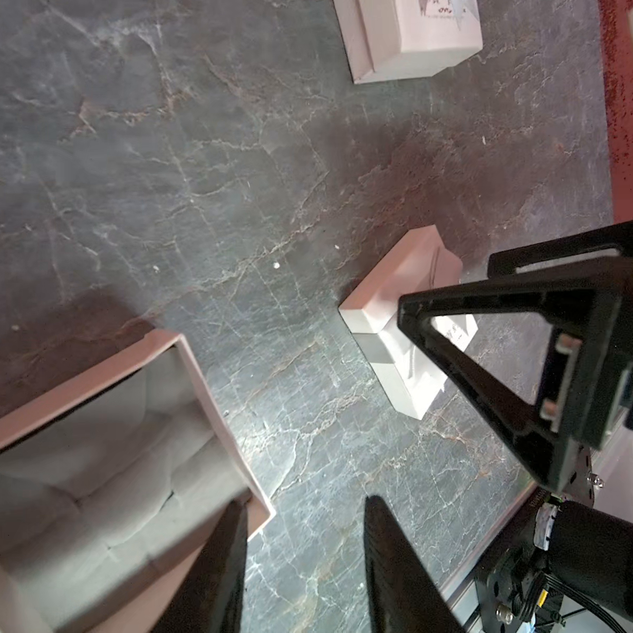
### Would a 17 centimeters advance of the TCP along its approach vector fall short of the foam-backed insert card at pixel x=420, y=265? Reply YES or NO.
NO

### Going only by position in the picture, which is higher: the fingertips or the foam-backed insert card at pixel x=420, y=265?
the foam-backed insert card at pixel x=420, y=265

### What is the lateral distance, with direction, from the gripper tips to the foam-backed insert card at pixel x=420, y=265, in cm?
6.3 centimeters right

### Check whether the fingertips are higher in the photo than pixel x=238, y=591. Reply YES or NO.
YES

